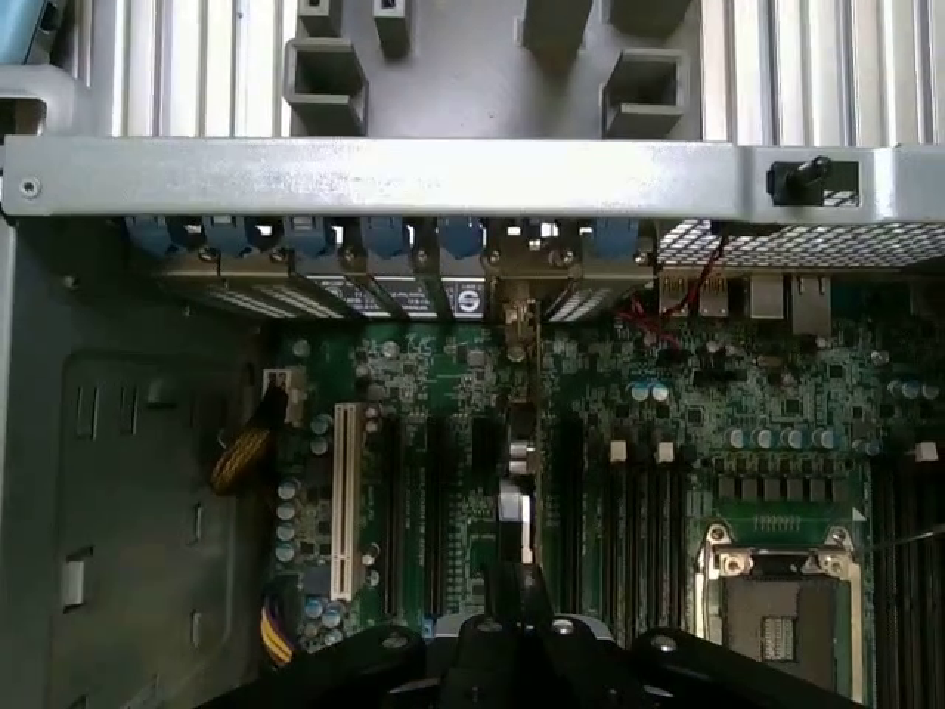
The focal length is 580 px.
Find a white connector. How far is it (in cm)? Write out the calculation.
Location: (347, 501)
Opposite edges: (346, 601), (349, 402)
Span in the image = √((349 - 346)² + (601 - 402)²) = 199 px
Real span ≈ 8.9 cm
Distance = focal length · real span / span in the image = 580 · 8.9 / 199 = 25.9 cm
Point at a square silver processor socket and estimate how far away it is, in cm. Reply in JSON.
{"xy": [775, 591], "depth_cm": 26.2}
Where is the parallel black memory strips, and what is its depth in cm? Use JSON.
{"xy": [634, 501], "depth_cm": 26.6}
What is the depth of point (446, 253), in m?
0.161
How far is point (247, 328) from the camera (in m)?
0.251
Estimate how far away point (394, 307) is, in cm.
23.4
